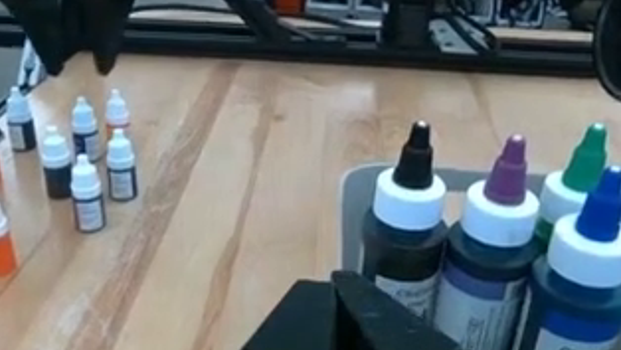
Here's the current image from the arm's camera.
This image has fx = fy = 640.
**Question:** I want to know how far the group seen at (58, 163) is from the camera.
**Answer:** roughly 408 mm

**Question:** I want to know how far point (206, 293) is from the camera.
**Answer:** roughly 343 mm

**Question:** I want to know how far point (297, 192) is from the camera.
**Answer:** roughly 444 mm

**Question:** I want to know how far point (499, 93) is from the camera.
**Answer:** roughly 637 mm

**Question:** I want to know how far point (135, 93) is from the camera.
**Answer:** roughly 589 mm

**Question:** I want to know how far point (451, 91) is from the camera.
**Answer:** roughly 632 mm

